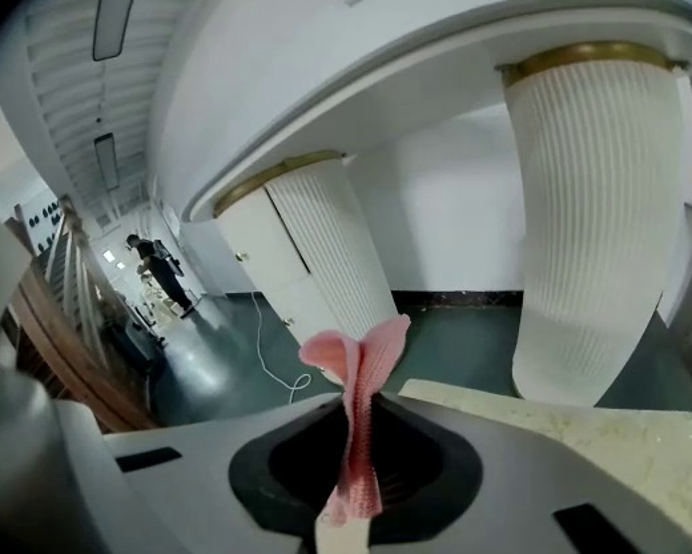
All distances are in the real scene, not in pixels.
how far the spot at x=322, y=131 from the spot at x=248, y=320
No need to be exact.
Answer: Approximately 171 centimeters
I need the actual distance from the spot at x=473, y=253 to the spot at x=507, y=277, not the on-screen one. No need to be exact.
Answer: Approximately 17 centimeters
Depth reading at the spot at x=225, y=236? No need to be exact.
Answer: Approximately 47 centimeters
